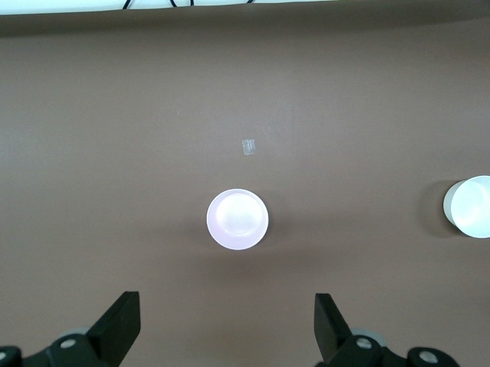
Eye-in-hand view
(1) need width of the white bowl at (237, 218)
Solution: About 12.3 cm.
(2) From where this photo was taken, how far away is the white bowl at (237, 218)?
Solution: About 61.4 cm.
